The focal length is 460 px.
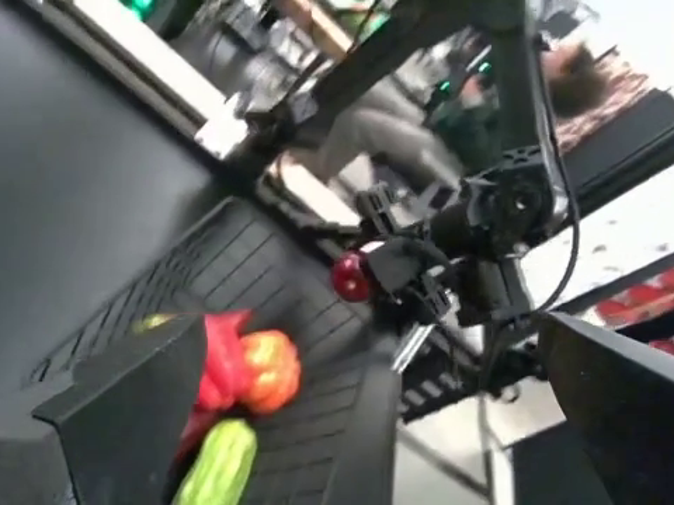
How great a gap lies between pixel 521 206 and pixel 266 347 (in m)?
0.29

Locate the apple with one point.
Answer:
[351, 277]

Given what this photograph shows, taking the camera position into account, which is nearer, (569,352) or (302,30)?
(569,352)

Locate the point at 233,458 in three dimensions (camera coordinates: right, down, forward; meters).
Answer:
(-0.088, 0.176, 0.385)

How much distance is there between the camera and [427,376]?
0.85m

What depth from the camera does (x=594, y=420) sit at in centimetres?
8.7

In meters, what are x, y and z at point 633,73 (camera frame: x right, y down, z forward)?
(2.341, -1.411, 3.559)

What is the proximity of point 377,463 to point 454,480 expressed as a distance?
165.8 centimetres

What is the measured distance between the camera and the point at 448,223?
0.48 metres

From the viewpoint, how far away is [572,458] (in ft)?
6.62

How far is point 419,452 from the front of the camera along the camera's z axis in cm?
192.6

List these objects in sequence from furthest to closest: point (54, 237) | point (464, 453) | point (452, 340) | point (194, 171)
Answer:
point (464, 453) → point (452, 340) → point (194, 171) → point (54, 237)

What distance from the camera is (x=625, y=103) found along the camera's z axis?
136.16 inches

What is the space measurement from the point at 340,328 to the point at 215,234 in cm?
22.5

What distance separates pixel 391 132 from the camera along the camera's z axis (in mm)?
1960

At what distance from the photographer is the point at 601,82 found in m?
1.59

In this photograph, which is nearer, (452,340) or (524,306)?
(524,306)

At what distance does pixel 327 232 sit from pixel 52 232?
37.8 centimetres
